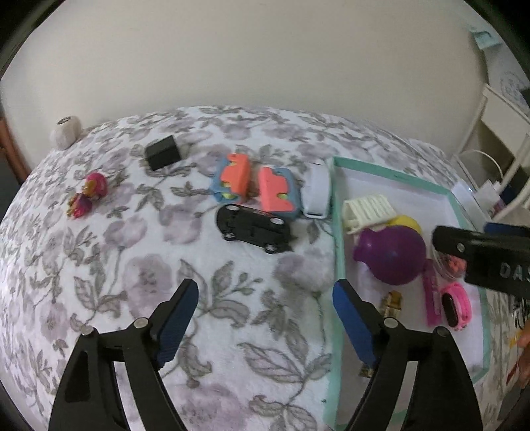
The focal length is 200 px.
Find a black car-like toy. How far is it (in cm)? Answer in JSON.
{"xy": [258, 228], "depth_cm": 18.7}
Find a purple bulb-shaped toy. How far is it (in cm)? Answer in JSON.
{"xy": [394, 253], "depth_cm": 14.5}
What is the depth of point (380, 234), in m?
0.160
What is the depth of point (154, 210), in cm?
22.4
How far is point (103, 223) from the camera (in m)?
0.209
